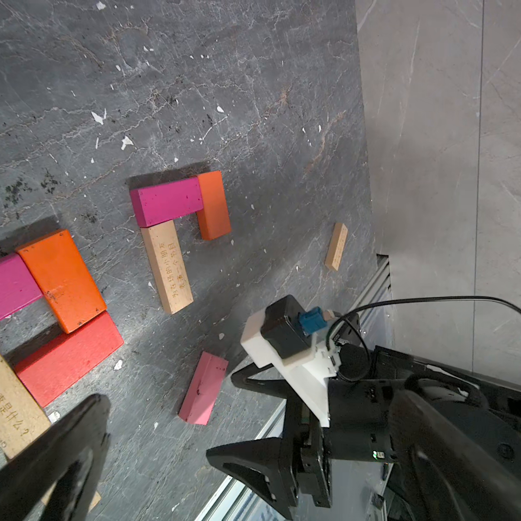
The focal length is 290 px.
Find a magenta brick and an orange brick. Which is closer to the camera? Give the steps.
Magenta brick: at (166, 201), depth ≈ 24.0 cm
Orange brick: at (51, 255), depth ≈ 18.1 cm
Depths: 18.1 < 24.0
Closer: orange brick
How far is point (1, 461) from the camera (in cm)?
18.2
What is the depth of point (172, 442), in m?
0.276
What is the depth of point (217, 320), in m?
0.310
